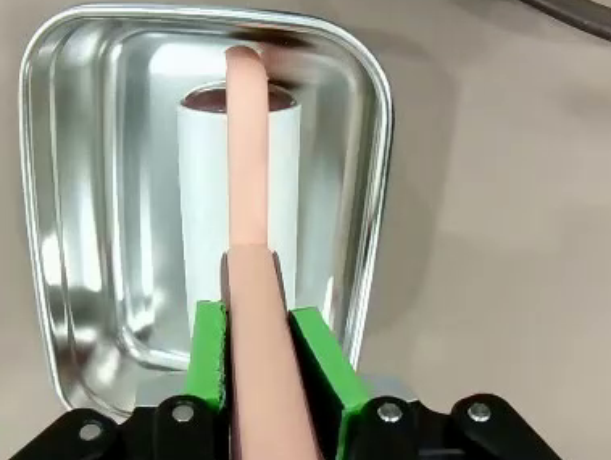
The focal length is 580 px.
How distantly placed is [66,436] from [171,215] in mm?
167

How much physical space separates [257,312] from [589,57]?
0.539 feet

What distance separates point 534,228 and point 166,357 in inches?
7.25

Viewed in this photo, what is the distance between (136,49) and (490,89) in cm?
14.3

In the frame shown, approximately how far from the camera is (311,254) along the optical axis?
251mm

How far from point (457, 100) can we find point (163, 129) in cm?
12.2

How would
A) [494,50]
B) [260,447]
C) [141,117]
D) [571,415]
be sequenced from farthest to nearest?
[571,415] → [141,117] → [494,50] → [260,447]

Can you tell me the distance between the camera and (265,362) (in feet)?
0.42

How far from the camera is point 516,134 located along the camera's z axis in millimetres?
222

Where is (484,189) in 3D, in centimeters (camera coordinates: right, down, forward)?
(7.4, -1.6, 23.3)

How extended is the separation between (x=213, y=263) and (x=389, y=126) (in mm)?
75

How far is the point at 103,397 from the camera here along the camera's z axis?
0.840 ft

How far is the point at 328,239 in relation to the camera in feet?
0.81

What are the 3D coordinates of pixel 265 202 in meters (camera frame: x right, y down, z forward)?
(-0.012, -0.008, 0.169)

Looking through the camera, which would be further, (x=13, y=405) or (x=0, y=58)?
(x=13, y=405)

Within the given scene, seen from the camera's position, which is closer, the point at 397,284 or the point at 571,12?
the point at 571,12

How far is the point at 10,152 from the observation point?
0.26 m

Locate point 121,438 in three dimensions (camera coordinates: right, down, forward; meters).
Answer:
(-0.033, 0.038, 0.098)

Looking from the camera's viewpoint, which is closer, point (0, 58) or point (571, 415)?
point (0, 58)

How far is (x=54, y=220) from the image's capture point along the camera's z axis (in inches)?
8.43

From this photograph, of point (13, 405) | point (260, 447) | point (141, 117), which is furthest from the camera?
point (13, 405)

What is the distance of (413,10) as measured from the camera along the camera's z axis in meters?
0.21

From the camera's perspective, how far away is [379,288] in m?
0.26
